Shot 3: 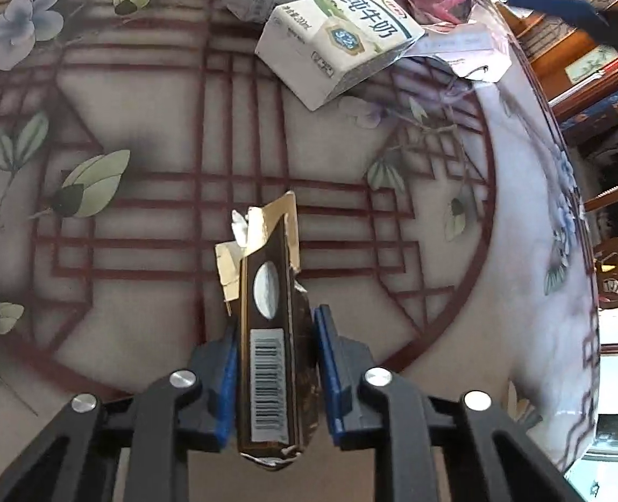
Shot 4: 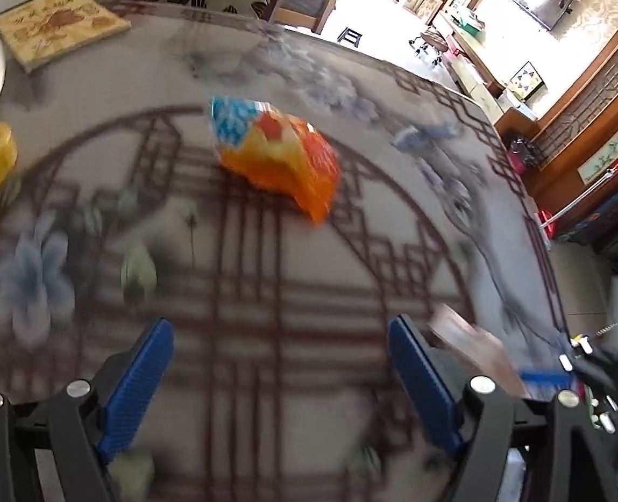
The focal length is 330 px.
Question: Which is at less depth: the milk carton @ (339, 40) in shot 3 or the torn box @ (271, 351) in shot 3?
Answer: the torn box

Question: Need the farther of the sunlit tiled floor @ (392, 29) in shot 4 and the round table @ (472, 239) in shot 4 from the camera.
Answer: the sunlit tiled floor

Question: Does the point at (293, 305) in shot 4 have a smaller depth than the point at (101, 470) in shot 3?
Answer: no

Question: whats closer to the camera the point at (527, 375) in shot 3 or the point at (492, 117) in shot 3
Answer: the point at (527, 375) in shot 3

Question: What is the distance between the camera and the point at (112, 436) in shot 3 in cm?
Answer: 6.2 cm

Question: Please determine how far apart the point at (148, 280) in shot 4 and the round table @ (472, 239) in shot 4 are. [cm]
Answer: 33.0 cm

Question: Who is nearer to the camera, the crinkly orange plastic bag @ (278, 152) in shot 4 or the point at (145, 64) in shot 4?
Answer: the crinkly orange plastic bag @ (278, 152) in shot 4

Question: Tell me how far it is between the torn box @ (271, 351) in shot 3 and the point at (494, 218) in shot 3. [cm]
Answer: 21.0 cm

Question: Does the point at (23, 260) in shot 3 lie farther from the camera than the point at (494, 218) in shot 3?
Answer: no

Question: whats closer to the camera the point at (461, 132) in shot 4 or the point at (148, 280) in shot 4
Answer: the point at (148, 280) in shot 4

